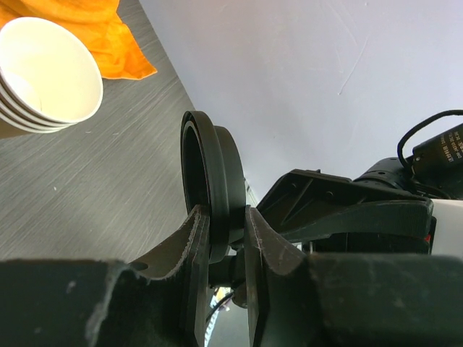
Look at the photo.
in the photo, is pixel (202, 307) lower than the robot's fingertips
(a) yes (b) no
(a)
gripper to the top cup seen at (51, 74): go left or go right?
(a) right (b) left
(b)
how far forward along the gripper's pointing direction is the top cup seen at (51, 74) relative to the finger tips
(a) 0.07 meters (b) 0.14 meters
(b)
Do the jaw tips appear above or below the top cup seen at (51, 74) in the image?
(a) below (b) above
(a)
